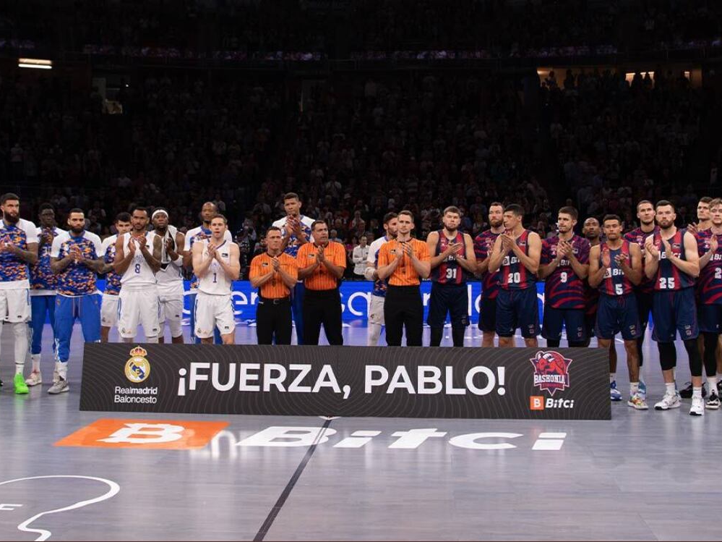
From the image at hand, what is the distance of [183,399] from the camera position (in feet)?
32.6

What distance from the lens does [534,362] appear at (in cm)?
952

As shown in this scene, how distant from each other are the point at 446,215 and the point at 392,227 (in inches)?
78.4

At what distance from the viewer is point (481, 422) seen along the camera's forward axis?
9.48 m

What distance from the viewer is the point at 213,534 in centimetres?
604

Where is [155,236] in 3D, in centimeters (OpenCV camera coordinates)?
(-246, -42, 1136)

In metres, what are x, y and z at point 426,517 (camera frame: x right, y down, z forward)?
(0.45, 1.67, 6.38)

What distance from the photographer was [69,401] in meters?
10.7

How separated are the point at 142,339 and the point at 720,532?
43.0ft

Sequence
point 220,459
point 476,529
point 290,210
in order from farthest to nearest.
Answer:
1. point 290,210
2. point 220,459
3. point 476,529

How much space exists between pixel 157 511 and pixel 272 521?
2.76 feet

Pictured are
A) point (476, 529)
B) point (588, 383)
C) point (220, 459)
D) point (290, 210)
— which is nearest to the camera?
point (476, 529)

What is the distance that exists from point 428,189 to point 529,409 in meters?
15.5

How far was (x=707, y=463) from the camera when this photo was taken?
782cm

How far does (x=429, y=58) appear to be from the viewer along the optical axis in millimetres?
30040

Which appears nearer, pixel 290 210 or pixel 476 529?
pixel 476 529

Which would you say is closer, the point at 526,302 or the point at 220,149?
the point at 526,302

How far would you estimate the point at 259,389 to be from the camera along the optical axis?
32.2 feet

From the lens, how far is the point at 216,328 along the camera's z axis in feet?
43.2

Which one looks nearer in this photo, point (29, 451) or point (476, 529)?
point (476, 529)

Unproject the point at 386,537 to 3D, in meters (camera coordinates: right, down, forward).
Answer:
(0.16, 1.68, 5.96)

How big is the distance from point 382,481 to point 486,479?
81 centimetres

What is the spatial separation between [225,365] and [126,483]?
275cm
